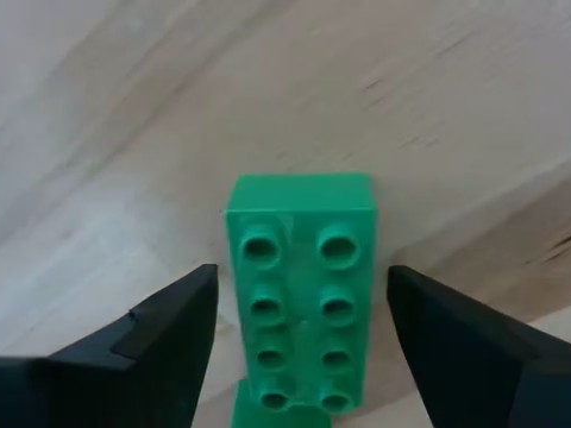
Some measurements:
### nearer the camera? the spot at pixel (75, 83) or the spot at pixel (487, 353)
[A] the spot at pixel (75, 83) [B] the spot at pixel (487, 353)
B

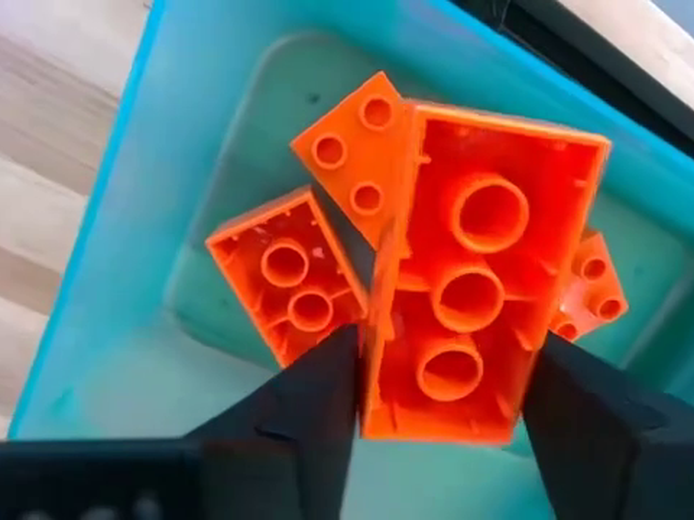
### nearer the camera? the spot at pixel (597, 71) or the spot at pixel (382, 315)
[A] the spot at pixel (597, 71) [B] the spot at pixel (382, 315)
B

